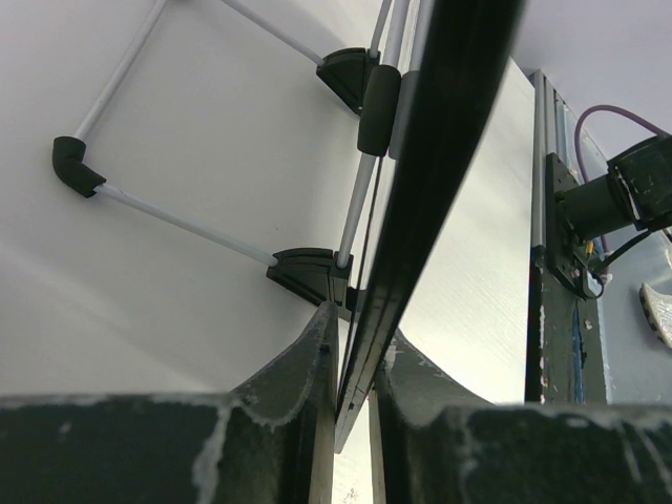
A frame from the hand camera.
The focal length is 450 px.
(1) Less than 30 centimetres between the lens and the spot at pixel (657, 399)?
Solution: No
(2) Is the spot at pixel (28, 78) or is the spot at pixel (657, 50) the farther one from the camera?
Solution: The spot at pixel (657, 50)
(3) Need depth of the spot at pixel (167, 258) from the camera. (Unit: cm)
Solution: 20.4 centimetres
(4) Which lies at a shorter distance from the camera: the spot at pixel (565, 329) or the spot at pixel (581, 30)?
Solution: The spot at pixel (565, 329)
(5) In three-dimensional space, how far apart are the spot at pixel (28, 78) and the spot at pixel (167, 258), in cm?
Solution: 9.3 centimetres
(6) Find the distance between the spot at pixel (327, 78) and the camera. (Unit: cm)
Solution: 30.9 centimetres
